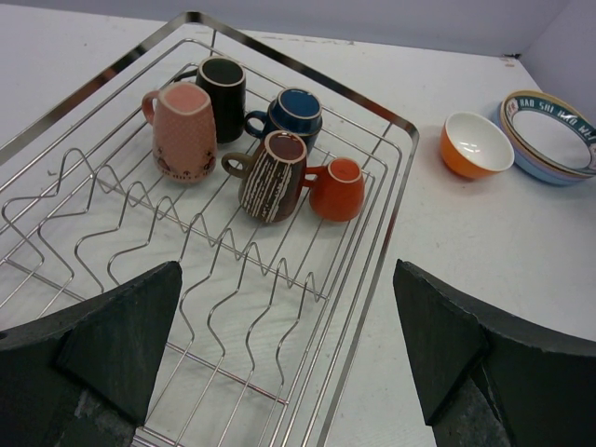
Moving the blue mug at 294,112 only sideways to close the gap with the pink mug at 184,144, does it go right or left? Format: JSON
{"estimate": "left"}
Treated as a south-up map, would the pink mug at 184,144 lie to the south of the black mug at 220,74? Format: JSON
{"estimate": "no"}
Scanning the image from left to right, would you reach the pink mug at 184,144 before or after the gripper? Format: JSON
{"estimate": "before"}
